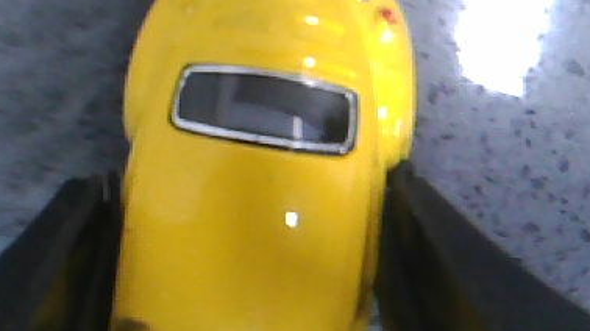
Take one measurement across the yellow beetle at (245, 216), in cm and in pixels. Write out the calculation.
Actual size ≈ 3.6 cm
Edges: (124, 200), (376, 234)
Size in the image = √((376 − 124)² + (234 − 200)²) = 254 px
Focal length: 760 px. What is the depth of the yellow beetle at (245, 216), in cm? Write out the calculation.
Distance from the camera = focal length × actual size ÷ size in the image = 760 × 3.6 ÷ 254 = 10.8 cm
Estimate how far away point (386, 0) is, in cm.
12.5
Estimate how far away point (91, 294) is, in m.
0.10
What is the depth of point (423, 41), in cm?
14.6
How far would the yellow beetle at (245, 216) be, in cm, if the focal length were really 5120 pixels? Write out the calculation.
Distance from the camera = focal length × actual size ÷ size in the image = 5120 × 3.6 ÷ 254 = 72.6 cm
